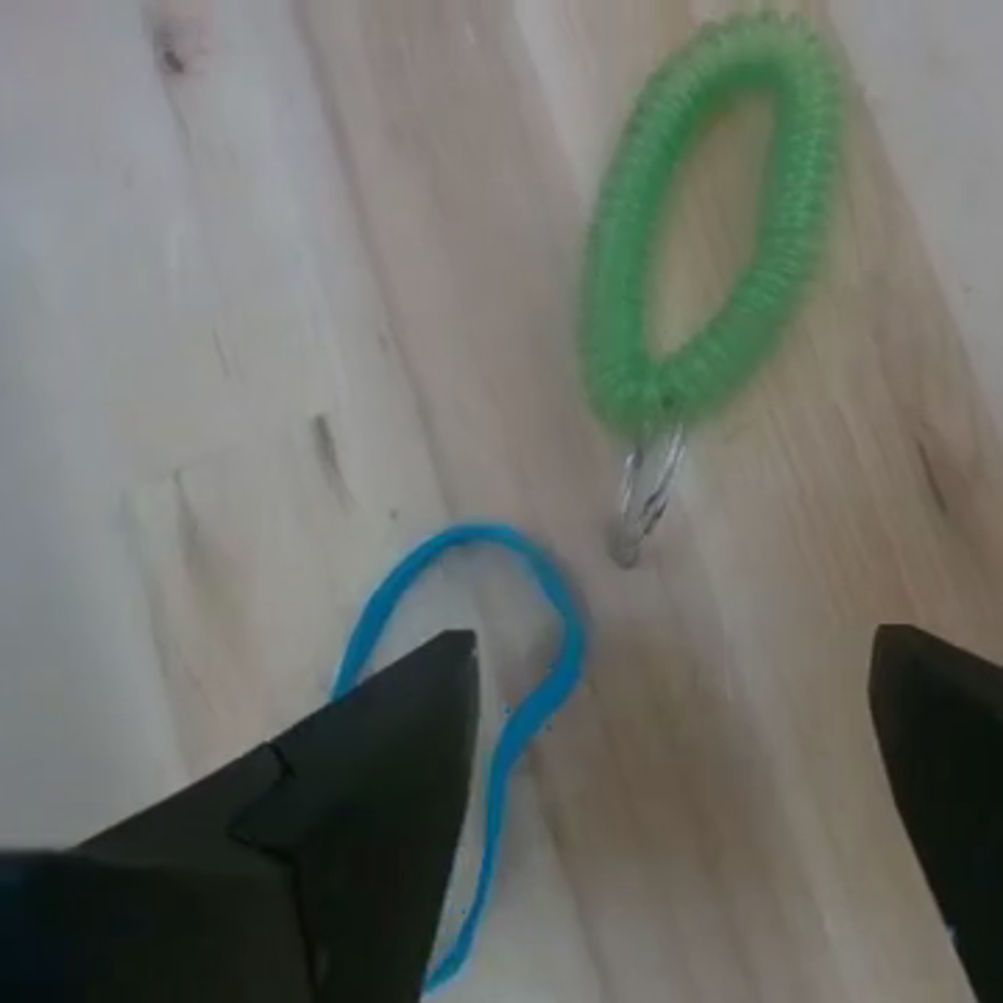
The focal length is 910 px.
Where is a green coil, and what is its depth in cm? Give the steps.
Location: (756, 54)
Edges: (597, 198), (819, 253)
Span in pixels = sqrt((819 - 597)^2 + (253 - 198)^2) = 229 px
Actual span: about 3.4 cm
Distance from the camera = focal length * actual span / span in pixels = 910 * 3.4 / 229 = 13.5 cm
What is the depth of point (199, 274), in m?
0.148
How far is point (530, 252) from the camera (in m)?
0.137
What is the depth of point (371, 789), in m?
0.068
